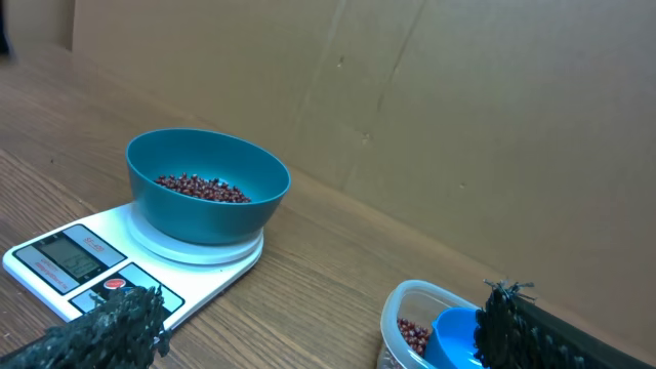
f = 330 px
1. camera to the point at x=378, y=308 distance pls
[A] 80.8 centimeters [B] 164.6 centimeters [C] 39.6 centimeters
C
2. Compute the norm of the vector from the point at x=460, y=316 to the point at x=378, y=308.
[A] 11.1 centimeters [B] 20.5 centimeters
A
3. between the point at x=174, y=194 and the point at x=470, y=151 which is further from camera
[A] the point at x=174, y=194 [B] the point at x=470, y=151
B
4. Depth-wise, which is further back, the point at x=64, y=181 or the point at x=460, y=316?
[A] the point at x=64, y=181 [B] the point at x=460, y=316
A
5. I need to know: is the point at x=294, y=185 over 50 centimeters from the camera?
[A] Yes [B] No
A
6. Checking: how far is the point at x=267, y=147 from my camera right now?
[A] 70.9 centimeters [B] 15.8 centimeters [C] 7.5 centimeters [D] 33.5 centimeters
A
